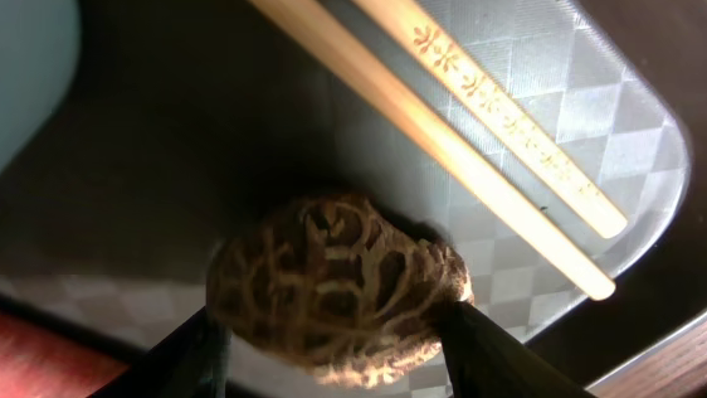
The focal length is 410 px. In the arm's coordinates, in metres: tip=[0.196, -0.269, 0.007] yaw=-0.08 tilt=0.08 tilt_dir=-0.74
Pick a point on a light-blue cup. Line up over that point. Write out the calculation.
Light-blue cup: at (4, 15)
Going straight down, the gripper lands at: (332, 323)
Gap right in the image ≈ -0.058 m
Gap up in the image ≈ 0.067 m
Image right, in the arm's axes = (cos(yaw), sin(yaw)) = (cos(-0.08), sin(-0.08)) = (0.997, -0.080)
Image up, in the arm's axes = (-sin(yaw), cos(yaw)) = (0.080, 0.997)
Move = gap right × image right + gap up × image up = -0.058 × (0.997, -0.080) + 0.067 × (0.080, 0.997) = (-0.052, 0.071) m
Goal = tip + move = (0.196, -0.269) + (-0.052, 0.071) = (0.144, -0.198) m
Distance to move = √((-0.052)² + 0.071²) = 0.088 m
Lined up already (within 0.02 m)? 0.088 ≥ 0.02, so no
